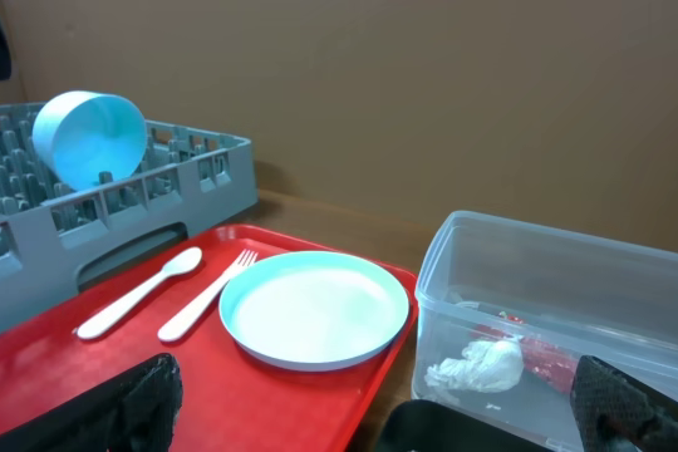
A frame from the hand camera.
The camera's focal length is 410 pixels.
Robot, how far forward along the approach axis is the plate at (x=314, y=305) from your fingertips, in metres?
0.274m.

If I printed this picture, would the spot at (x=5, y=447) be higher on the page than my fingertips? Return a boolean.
False.

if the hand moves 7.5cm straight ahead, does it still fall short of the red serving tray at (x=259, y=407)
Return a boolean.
True

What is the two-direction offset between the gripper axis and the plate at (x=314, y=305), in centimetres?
6.6cm to the left; 17.9cm down.

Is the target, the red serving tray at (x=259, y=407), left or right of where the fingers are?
Left.

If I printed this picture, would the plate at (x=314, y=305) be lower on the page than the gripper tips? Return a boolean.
False.

